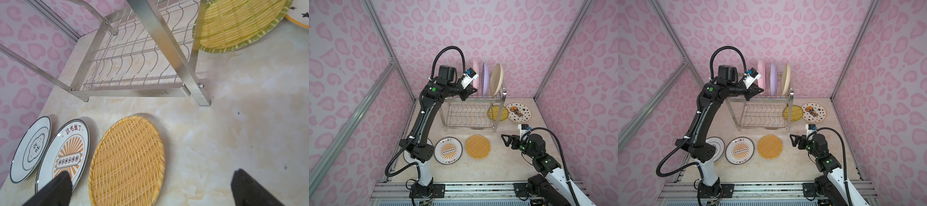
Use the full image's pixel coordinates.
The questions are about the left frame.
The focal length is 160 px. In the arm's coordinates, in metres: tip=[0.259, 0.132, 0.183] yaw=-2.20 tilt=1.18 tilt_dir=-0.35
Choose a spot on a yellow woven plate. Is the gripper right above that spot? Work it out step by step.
Yellow woven plate: pixel (125, 172)
Going straight down, the gripper lands at: (225, 199)
Offset right in the image ≈ -0.167 m
Offset up in the image ≈ 0.043 m
Image right, in the arm's axes = (cos(yaw), sin(yaw)) = (cos(-2.20), sin(-2.20)) = (-0.589, -0.808)
Image up, in the arm's axes = (-sin(yaw), cos(yaw)) = (0.808, -0.589)
Move = offset right × image right + offset up × image up = -0.167 × (-0.589, -0.808) + 0.043 × (0.808, -0.589) = (0.133, 0.110) m
New position = tip + move = (0.259, 0.132) + (0.133, 0.110) = (0.392, 0.242) m
Length of the move = √(0.133² + 0.110²) = 0.173 m
Lined up (within 0.02 m)? 0.173 ≥ 0.02, so no
